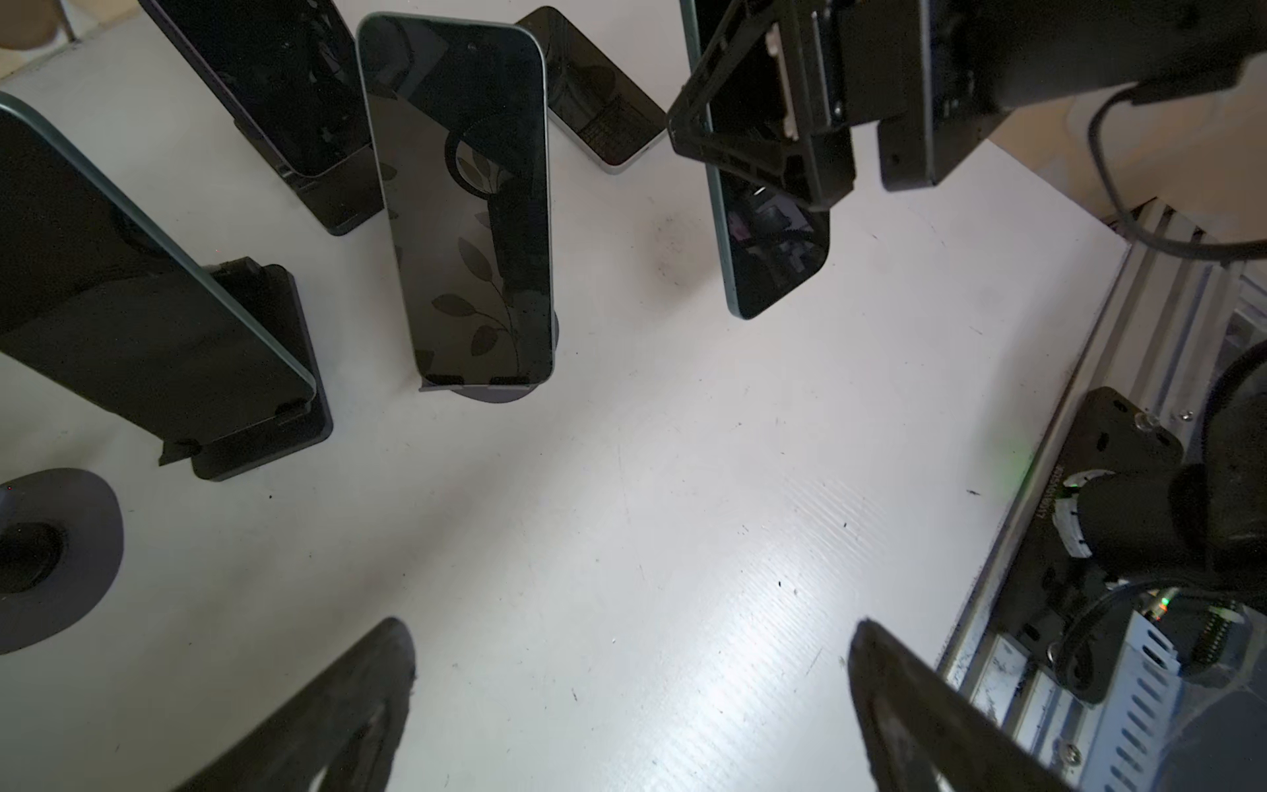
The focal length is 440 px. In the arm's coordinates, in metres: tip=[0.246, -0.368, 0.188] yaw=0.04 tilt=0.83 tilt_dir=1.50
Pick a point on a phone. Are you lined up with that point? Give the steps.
Phone: pixel (455, 78)
Going straight down, the gripper lands at: (591, 600)
Gap right in the picture ~ -0.066 m
Gap up in the picture ~ 0.186 m
Picture right, in the arm's axes = (cos(yaw), sin(yaw)) = (cos(0.04), sin(0.04)) = (0.999, 0.040)
Picture up, in the arm's axes = (-sin(yaw), cos(yaw)) = (-0.040, 0.999)
Move = gap right * picture right + gap up * picture up = -0.066 * (0.999, 0.040) + 0.186 * (-0.040, 0.999) = (-0.073, 0.183) m
Target = tip + move = (0.246, -0.368) + (-0.073, 0.183) = (0.173, -0.185) m
Length of the move = sqrt((-0.073)**2 + 0.183**2) = 0.197 m
Lined up (within 0.02 m)? 0.197 >= 0.02, so no
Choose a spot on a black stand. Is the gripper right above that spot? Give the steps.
Black stand: pixel (261, 287)
Going straight down, the gripper lands at: (591, 600)
Gap right in the picture ~ -0.209 m
Gap up in the picture ~ 0.170 m
Picture right, in the arm's axes = (cos(yaw), sin(yaw)) = (cos(0.04), sin(0.04)) = (0.999, 0.040)
Picture up, in the arm's axes = (-sin(yaw), cos(yaw)) = (-0.040, 0.999)
Move = gap right * picture right + gap up * picture up = -0.209 * (0.999, 0.040) + 0.170 * (-0.040, 0.999) = (-0.216, 0.161) m
Target = tip + move = (0.246, -0.368) + (-0.216, 0.161) = (0.030, -0.207) m
Length of the move = sqrt((-0.216)**2 + 0.161**2) = 0.269 m
Lined up (within 0.02 m)? 0.269 >= 0.02, so no
